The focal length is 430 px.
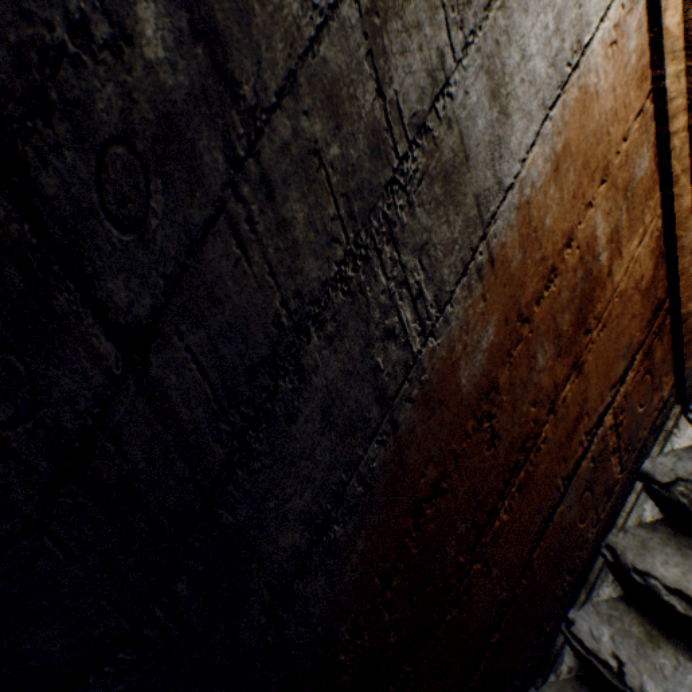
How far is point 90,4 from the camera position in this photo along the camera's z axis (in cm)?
52

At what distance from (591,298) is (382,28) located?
0.92m

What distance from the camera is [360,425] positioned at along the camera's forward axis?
39.1 inches

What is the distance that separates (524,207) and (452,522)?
33.7 inches

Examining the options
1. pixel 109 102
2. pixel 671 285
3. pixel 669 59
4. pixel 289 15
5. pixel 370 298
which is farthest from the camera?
pixel 671 285

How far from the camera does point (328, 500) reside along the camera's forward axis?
101 centimetres

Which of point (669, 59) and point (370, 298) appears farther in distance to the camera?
point (669, 59)

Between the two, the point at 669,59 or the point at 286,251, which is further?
the point at 669,59

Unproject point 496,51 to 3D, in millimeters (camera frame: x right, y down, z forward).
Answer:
(331, -647, 892)

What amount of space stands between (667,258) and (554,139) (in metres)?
0.64

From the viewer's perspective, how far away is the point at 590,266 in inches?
47.0

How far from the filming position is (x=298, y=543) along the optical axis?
1005 millimetres

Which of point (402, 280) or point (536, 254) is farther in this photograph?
point (536, 254)

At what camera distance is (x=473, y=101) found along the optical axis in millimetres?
900

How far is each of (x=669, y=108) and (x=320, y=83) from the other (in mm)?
1030

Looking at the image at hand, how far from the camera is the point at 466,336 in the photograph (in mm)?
1063

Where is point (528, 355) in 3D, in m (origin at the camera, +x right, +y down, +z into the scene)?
(0.50, 0.02, 1.18)

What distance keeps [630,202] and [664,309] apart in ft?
1.41

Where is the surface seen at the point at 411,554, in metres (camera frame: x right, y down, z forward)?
(0.18, 0.55, 1.17)

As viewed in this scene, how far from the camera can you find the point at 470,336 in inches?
42.1

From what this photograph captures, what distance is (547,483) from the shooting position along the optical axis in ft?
4.44

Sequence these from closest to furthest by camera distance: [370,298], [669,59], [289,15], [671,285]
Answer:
[289,15]
[370,298]
[669,59]
[671,285]

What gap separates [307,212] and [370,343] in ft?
1.02
